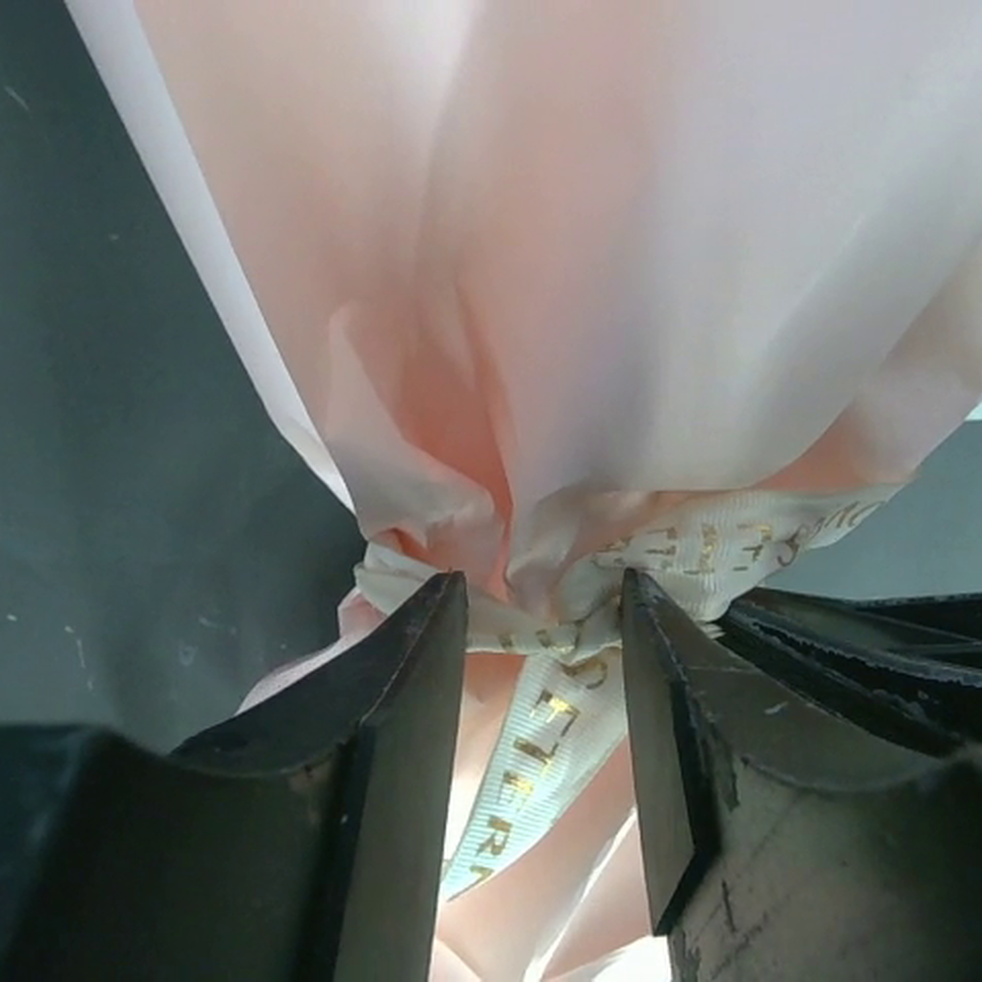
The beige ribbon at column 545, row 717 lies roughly 2cm from the fingertips.
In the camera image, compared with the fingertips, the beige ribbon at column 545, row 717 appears lower.
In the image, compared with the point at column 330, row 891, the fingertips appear higher.
